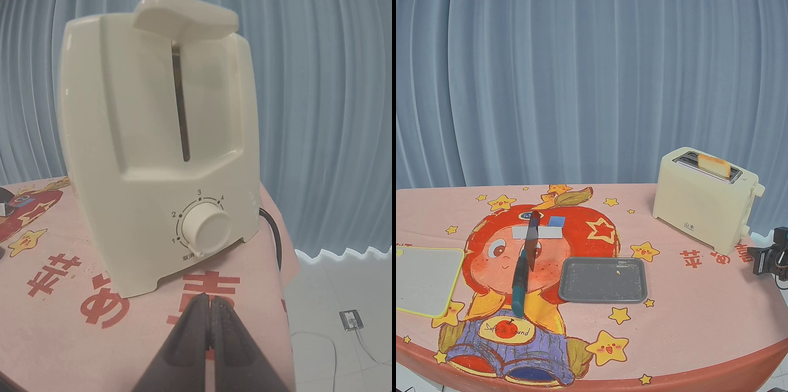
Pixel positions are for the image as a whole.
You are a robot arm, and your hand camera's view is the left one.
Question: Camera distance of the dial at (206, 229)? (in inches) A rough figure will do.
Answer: 4 inches

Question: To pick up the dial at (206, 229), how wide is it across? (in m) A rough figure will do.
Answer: 0.03 meters

